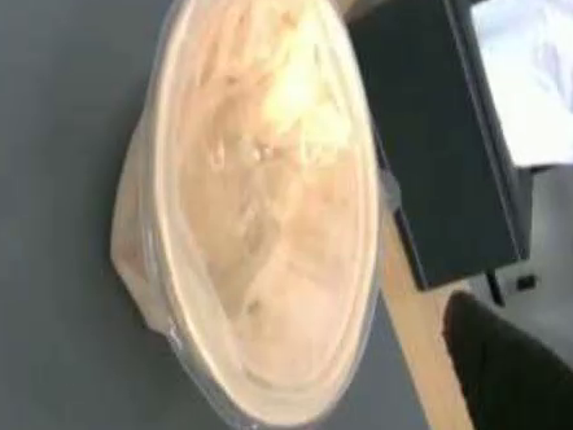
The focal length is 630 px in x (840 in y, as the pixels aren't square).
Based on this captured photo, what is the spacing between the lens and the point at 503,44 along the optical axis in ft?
1.850

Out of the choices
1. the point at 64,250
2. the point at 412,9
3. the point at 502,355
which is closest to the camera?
the point at 502,355

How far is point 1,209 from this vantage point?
0.227 m

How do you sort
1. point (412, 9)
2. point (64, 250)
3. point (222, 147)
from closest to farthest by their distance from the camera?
point (64, 250) < point (222, 147) < point (412, 9)

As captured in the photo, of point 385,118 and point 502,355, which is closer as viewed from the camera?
point 502,355

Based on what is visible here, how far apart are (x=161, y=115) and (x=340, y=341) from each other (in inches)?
5.12

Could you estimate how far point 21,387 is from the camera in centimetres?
21.5

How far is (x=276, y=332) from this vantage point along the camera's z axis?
296mm

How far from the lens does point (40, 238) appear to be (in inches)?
9.43

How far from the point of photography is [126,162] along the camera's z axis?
11.05 inches

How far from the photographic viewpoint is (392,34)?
0.534 meters

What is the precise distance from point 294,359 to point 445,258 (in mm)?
328

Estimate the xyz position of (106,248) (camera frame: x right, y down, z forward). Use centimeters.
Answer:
(-8.0, 1.0, 27.0)

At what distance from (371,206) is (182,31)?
155mm

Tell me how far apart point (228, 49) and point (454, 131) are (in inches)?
11.30

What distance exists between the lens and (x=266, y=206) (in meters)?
0.342

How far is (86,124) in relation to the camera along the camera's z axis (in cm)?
27.6

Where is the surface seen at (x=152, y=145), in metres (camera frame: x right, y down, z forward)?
(-0.046, -0.018, 0.214)

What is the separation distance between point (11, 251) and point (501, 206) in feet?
1.407

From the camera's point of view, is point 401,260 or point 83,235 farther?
point 401,260

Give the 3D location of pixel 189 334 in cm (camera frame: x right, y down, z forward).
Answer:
(-3.2, 3.0, 20.6)

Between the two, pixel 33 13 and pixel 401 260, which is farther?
pixel 401 260

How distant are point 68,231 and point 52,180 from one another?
17 mm
